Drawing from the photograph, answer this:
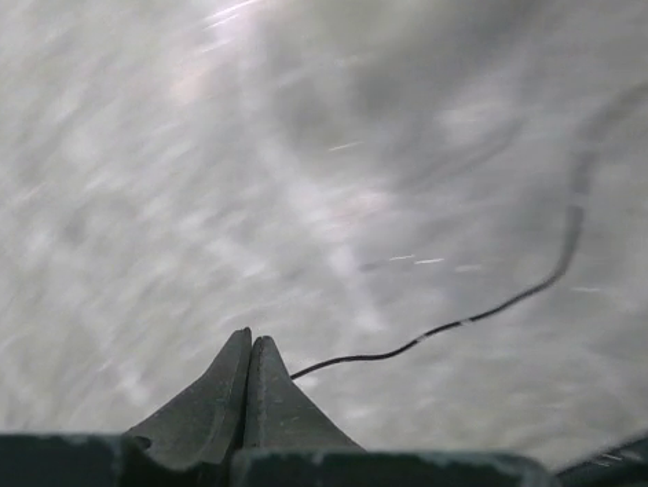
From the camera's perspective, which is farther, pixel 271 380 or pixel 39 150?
pixel 39 150

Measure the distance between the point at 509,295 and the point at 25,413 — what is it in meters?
0.269

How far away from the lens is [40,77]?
0.649ft

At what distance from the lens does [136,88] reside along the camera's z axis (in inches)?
7.72

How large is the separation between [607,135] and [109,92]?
174 mm

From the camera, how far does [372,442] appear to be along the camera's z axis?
0.268m

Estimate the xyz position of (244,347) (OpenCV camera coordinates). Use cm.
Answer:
(-1.9, 2.5, 12.5)

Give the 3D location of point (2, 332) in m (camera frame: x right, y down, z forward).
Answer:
(-0.167, 0.046, 0.263)

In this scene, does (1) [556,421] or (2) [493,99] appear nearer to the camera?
(2) [493,99]

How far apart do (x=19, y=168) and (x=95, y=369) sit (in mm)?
110

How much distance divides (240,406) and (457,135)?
135 mm

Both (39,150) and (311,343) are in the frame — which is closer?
(39,150)

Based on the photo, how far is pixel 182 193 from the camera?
8.43 inches

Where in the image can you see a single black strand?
(473, 319)

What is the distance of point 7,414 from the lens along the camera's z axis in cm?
29.5

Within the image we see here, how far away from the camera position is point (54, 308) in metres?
0.252

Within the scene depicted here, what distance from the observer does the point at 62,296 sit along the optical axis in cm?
24.7

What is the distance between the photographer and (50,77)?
19.7 cm
